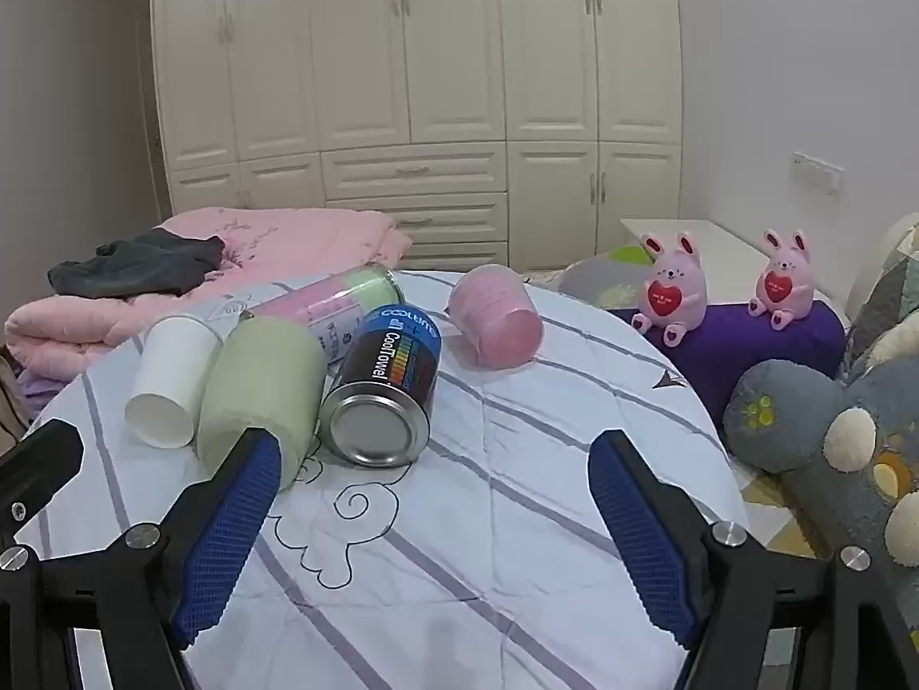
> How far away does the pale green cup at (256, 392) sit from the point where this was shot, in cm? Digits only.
26.4
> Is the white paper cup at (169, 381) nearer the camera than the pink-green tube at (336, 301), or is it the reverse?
white paper cup
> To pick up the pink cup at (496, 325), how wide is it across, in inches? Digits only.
2.3
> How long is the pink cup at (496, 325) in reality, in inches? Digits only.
3.5
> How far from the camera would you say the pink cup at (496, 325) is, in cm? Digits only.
36.7
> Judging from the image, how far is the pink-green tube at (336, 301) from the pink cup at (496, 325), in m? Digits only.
0.128
